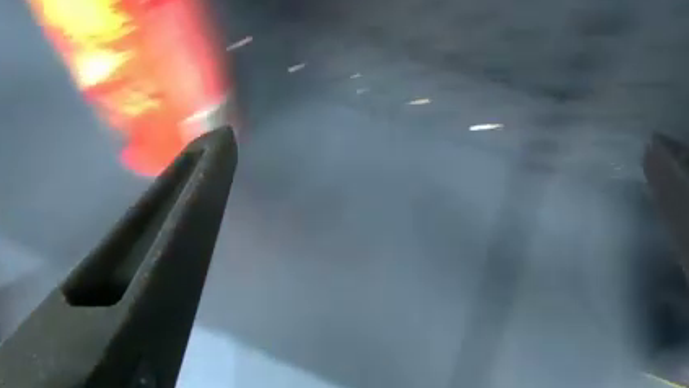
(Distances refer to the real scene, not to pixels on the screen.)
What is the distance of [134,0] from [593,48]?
9.84 inches

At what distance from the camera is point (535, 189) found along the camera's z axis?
0.344 meters

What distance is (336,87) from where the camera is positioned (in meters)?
0.391

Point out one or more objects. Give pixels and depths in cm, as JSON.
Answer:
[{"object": "chip can", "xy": [101, 17], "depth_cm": 25.3}]

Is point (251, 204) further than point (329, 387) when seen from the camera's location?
Yes

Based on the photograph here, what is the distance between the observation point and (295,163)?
35.8 centimetres

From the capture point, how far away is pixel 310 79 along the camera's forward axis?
1.294ft

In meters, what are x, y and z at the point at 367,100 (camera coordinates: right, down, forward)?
(0.017, -0.068, 0.386)

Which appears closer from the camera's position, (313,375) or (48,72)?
(313,375)

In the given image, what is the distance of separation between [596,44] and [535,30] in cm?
3.8

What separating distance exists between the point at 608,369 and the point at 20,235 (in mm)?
334

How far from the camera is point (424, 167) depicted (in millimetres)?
357

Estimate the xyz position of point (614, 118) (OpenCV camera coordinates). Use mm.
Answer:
(177, -49, 329)

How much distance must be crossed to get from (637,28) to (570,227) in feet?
0.416

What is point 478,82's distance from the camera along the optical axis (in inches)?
13.92

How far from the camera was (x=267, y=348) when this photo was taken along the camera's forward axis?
292 mm

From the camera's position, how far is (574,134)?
343mm
